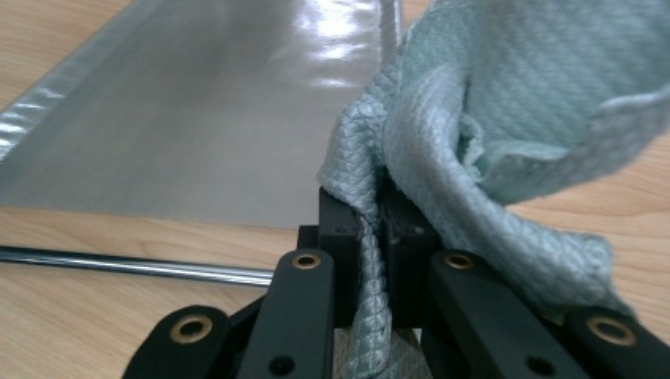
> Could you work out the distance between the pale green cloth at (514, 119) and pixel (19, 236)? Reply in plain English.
The straight-line distance between the pale green cloth at (514, 119) and pixel (19, 236) is 22 cm.
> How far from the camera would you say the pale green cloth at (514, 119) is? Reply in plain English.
Measured from the camera, the pale green cloth at (514, 119) is 8 cm away.
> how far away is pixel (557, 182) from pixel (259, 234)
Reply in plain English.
The straight-line distance between pixel (259, 234) and pixel (557, 182) is 13 cm.
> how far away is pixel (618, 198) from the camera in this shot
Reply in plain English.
The distance between the camera and pixel (618, 198) comes out to 18 cm.
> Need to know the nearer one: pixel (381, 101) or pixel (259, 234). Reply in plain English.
Comparing pixel (381, 101) with pixel (259, 234), the nearer to the camera is pixel (381, 101).
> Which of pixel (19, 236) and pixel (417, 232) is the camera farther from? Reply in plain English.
Of pixel (19, 236) and pixel (417, 232), the more distant from the viewpoint is pixel (19, 236).
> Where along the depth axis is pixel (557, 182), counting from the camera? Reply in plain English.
The range from the camera to pixel (557, 182) is 7 cm.
